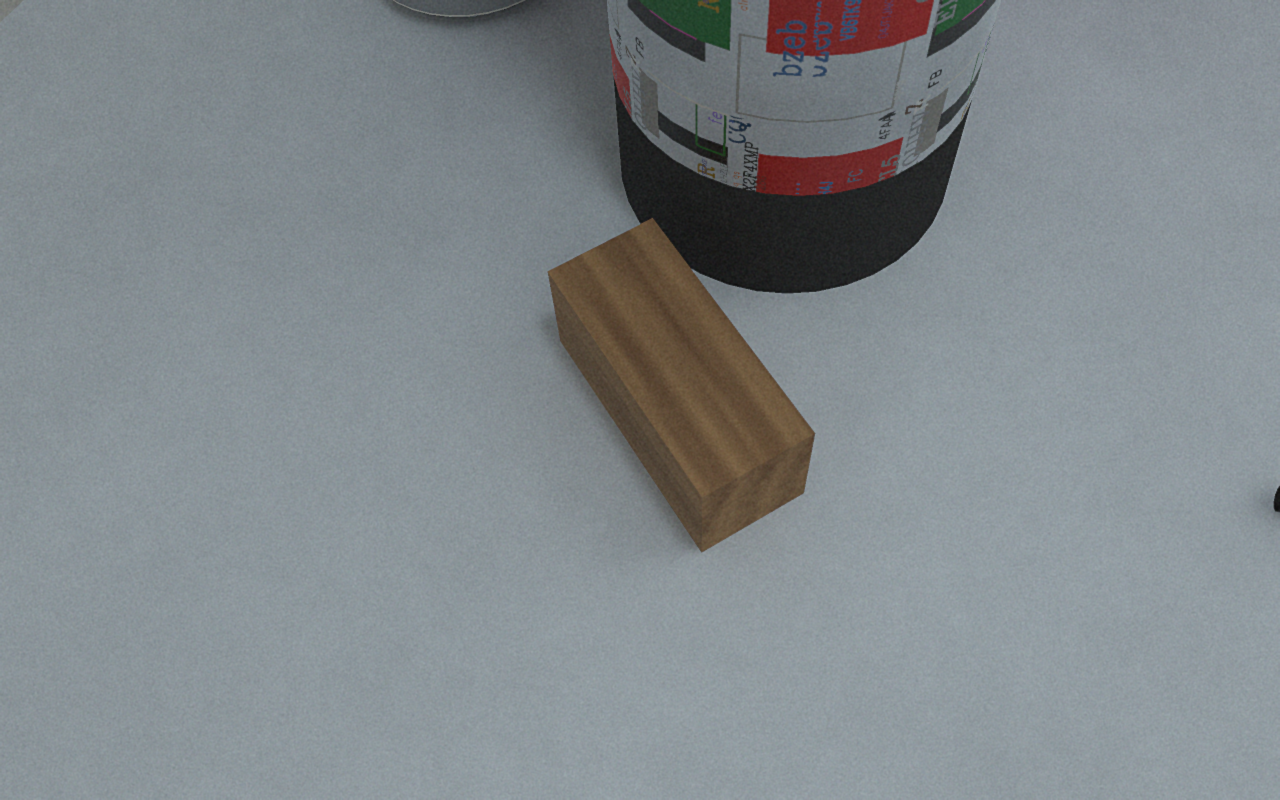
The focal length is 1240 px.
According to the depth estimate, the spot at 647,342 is 27.1cm from the camera.
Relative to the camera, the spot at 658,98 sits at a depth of 27.0cm.
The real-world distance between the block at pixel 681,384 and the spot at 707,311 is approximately 1.9cm.
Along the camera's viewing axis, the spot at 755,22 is 23.4cm out.
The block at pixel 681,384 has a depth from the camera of 26.6cm.
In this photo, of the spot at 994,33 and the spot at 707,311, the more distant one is the spot at 994,33.
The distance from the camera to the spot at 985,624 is 27.0cm.
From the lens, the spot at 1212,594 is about 27.1cm away.
